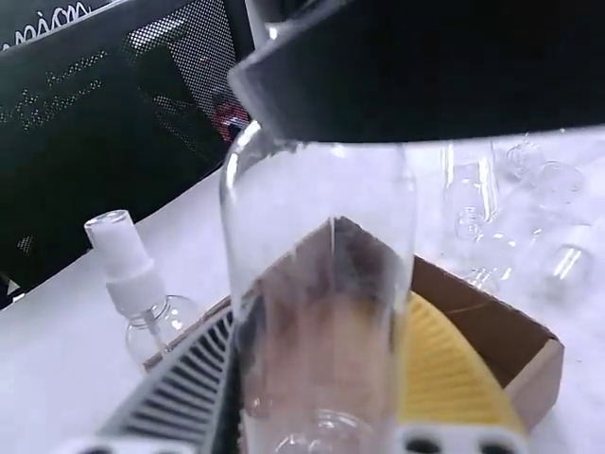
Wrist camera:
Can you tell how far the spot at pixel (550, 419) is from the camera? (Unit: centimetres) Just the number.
20.4
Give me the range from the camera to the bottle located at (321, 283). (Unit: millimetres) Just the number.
91
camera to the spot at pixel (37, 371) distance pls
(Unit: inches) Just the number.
12.8
